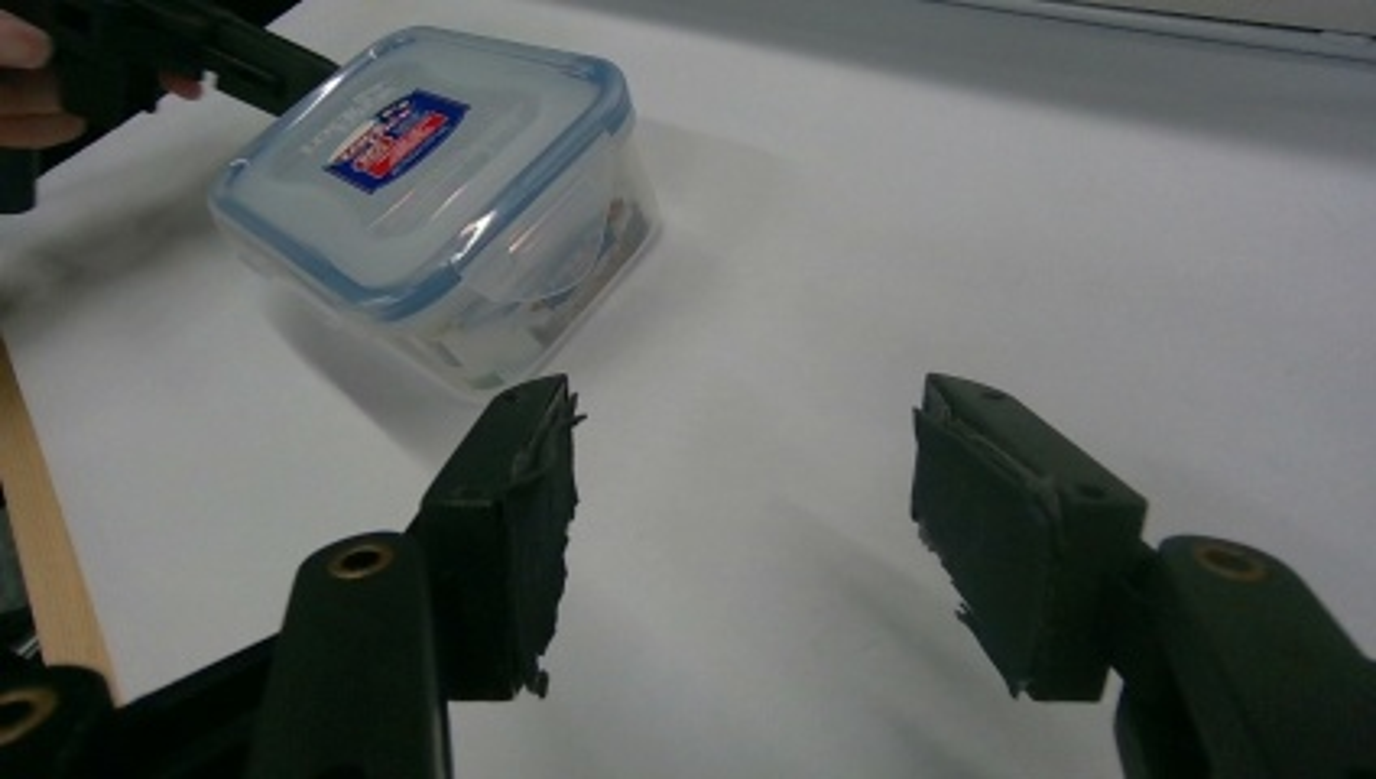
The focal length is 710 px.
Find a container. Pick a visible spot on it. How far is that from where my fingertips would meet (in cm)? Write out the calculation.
Where the fingertips would meet: pixel (742, 430), depth ≈ 11.2 cm
Container: pixel (439, 180), depth ≈ 17.6 cm
Forward = object depth - fingertip depth = 17.6 - 11.2 = 6.4 cm
Right of the fingertips ≈ -7.1 cm
Down from the fingertips ≈ -5.9 cm
Distance = sqrt(forward^2 + right^2 + down^2) = sqrt(6.4^2 + (-7.1)^2 + (-5.9)^2) = 11.2 cm
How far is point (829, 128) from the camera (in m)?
0.224
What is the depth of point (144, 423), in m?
0.243
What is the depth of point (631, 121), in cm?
18.3
